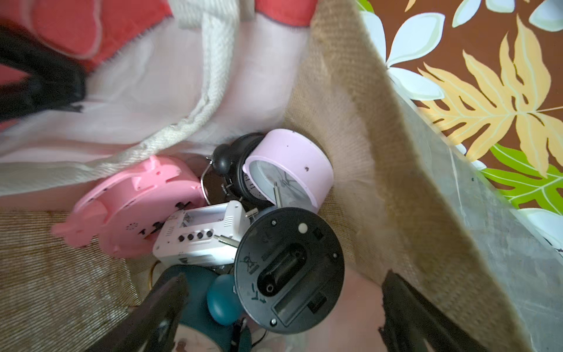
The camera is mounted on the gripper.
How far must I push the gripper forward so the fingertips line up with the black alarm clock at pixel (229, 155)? Only counting the approach direction, the black alarm clock at pixel (229, 155) is forward of the fingertip plane by 0.130 m.
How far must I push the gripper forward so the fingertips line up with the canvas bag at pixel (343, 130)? Only counting the approach direction, the canvas bag at pixel (343, 130) is forward of the fingertip plane by 0.060 m.
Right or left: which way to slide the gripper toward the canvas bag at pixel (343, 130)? To bring the tool in line with the canvas bag at pixel (343, 130), nudge it right.
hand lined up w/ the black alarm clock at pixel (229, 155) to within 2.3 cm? no
